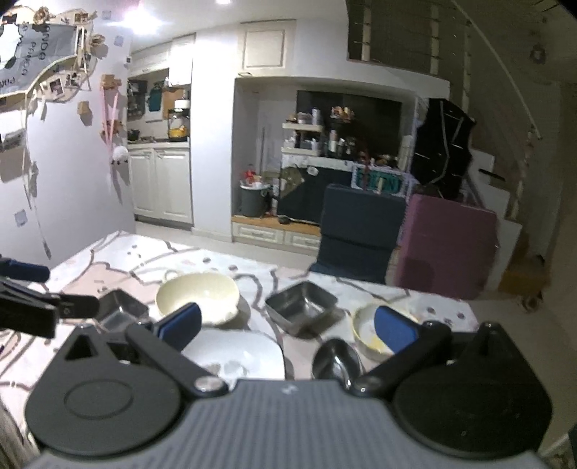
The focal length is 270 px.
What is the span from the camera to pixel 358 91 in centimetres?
197.8

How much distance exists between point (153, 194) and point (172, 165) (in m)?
0.445

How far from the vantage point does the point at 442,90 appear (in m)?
1.485

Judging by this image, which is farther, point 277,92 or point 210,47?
point 277,92

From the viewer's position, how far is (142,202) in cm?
267.0

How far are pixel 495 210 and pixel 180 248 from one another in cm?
227.4

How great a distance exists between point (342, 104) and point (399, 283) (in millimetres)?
1605

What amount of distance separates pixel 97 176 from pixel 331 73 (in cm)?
167.9

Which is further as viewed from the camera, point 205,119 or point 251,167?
point 251,167

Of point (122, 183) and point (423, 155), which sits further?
point (423, 155)

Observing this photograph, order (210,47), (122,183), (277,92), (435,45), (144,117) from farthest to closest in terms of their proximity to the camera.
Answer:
(144,117), (277,92), (210,47), (435,45), (122,183)

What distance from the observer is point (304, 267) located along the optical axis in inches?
86.82

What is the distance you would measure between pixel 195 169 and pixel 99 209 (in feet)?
4.422

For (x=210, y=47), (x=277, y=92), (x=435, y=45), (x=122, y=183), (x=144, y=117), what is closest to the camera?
(x=122, y=183)

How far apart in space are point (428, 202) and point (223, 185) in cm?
168.7

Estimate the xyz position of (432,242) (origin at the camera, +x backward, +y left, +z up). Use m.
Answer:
(-1.767, -1.050, 0.021)

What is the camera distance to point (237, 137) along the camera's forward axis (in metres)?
2.180

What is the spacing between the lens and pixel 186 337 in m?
0.106

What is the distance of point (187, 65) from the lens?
191.1cm

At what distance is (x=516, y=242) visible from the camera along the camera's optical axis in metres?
1.761

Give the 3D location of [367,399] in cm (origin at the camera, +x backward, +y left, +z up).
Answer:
(-5.1, -1.7, -3.4)

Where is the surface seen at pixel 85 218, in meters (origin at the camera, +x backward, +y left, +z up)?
(-0.974, 0.944, 0.125)

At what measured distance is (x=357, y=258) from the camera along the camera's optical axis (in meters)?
1.312
